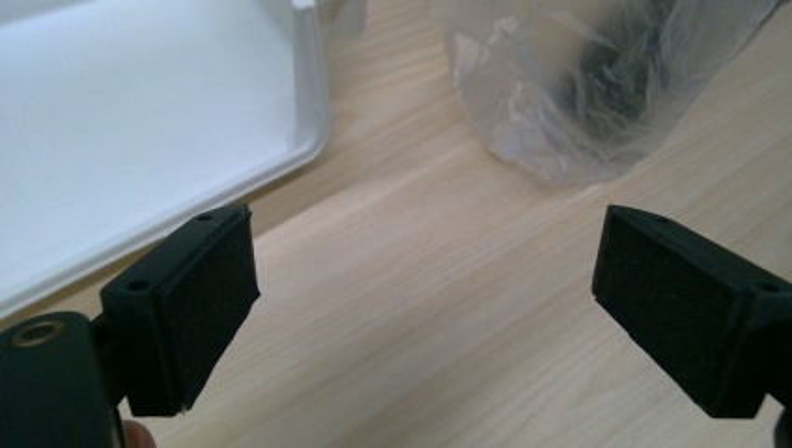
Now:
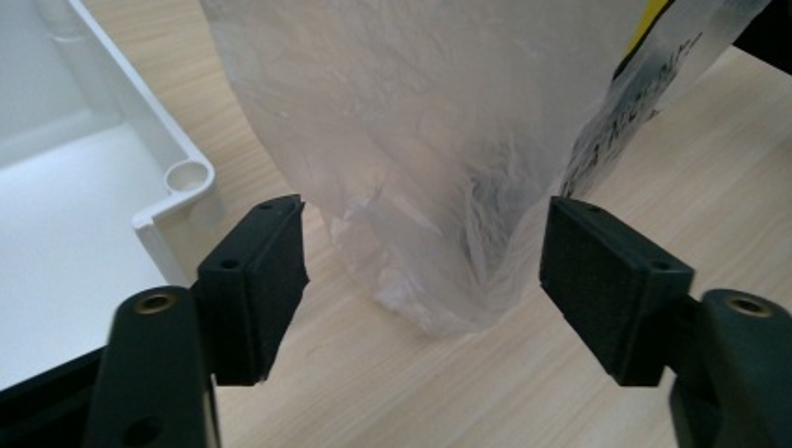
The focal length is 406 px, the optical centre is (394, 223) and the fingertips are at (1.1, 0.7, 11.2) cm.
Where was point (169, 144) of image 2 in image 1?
out of view
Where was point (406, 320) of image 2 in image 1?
[521, 173]
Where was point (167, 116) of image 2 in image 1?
out of view
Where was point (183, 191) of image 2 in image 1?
out of view
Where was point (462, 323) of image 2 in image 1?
[587, 175]
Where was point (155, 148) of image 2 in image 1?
out of view
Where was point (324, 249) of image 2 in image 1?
[444, 95]
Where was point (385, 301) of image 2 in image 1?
[501, 153]
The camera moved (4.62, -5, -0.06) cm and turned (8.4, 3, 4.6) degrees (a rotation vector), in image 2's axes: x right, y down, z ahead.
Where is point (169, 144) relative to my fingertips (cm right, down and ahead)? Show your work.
In image 1: out of view, so can't triangulate
Depth ≈ 18.6 cm
Right of the camera = (x − centre x) × depth ÷ focal length = (169 − 394) × 18.6 ÷ 406 = -10.3 cm
Down from the camera = (y − centre y) × depth ÷ focal length = (144 − 223) × 18.6 ÷ 406 = -3.6 cm
Offset = (right, down, depth) − fingertips = (-10.3, -3.6, 18.6) − (1.1, 0.7, 11.2) = (-11.4, -4.3, 7.4) cm
Would closing now pinch that exact spot? no
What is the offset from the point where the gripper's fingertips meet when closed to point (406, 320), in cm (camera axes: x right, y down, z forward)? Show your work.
In image 1: (521, 173)
Lens distortion: small
With the camera's turn undone = (521, 173) rotated by (-8.4, -3, -4.6) degrees = (495, 224)
Parallax in y = 224 − 320 = -96 px
Pixels from centre = 224 − 223 = 1 px
Depth = (focal length × move down − pixels from centre × move ahead) ÷ parallax = (406 × (-5) − 1 × (-0.06)) ÷ (-96) = (-2030 − (-0.06)) ÷ (-96) = -2029.94 ÷ (-96) = 21.1 cm
Right of the camera = (x − centre x) × depth ÷ focal length = (406 − 394) × 21.1 ÷ 406 = 0.6 cm
Down from the camera = (y − centre y) × depth ÷ focal length = (320 − 223) × 21.1 ÷ 406 = 5.0 cm
Offset = (right, down, depth) − fingertips = (0.6, 5.0, 21.1) − (1.1, 0.7, 11.2) = (-0.5, 4.3, 9.9) cm
Would closing now pinch that exact spot? no
